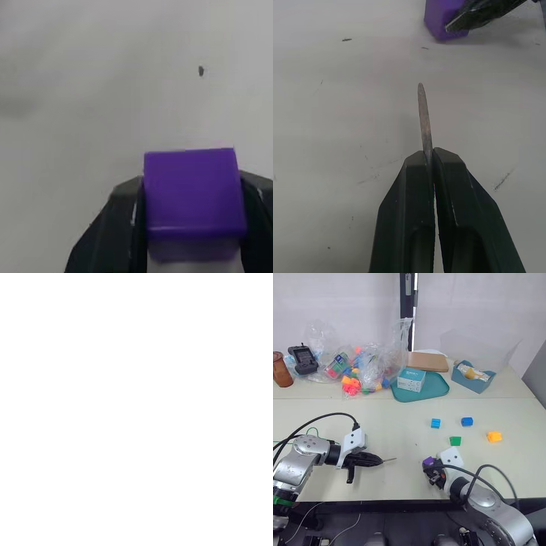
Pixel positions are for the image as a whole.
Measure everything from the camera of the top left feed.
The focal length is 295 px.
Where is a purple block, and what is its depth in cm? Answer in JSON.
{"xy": [191, 190], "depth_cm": 8.3}
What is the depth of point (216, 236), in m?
0.079
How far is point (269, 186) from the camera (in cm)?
7.6
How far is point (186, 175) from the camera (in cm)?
8.5
